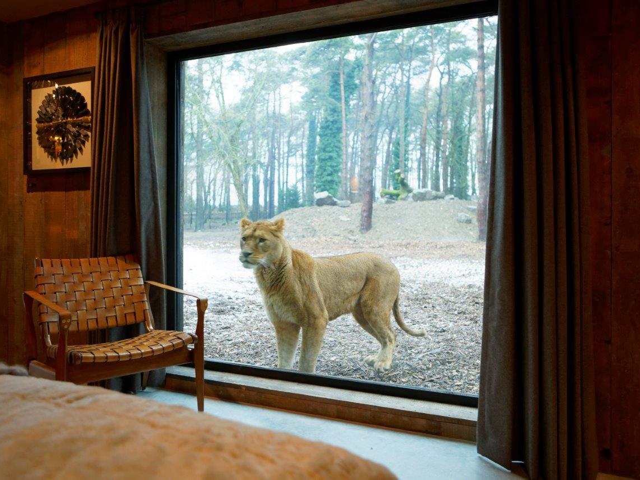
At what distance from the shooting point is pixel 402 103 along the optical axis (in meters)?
2.73

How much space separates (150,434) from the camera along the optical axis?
68cm

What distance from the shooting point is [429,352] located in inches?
106

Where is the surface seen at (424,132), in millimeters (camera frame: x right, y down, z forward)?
(584, -601, 2692)

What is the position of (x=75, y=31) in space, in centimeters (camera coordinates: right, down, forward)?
(-168, -143, 323)

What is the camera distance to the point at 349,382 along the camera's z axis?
280cm

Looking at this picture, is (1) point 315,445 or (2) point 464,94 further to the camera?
(2) point 464,94

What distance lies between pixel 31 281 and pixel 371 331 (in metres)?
2.49

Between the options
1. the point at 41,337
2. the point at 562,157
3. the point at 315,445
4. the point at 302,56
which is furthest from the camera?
the point at 302,56

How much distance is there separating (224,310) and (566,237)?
2.09m

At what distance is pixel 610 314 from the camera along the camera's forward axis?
2.10 meters

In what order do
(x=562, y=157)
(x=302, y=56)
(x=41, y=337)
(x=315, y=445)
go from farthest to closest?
(x=302, y=56) > (x=41, y=337) > (x=562, y=157) > (x=315, y=445)

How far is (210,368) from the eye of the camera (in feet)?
10.4

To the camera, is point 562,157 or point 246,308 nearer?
point 562,157

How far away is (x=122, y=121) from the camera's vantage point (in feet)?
9.66

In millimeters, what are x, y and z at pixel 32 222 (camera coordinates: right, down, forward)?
(-2084, -126, 3405)

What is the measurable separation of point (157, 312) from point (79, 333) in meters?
0.67

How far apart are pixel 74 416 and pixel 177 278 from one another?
2613 millimetres

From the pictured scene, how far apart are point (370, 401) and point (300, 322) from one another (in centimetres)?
66

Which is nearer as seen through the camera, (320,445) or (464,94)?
(320,445)

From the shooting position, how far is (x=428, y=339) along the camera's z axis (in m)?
2.71

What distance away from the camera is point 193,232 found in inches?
129

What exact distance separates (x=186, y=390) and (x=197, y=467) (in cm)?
260
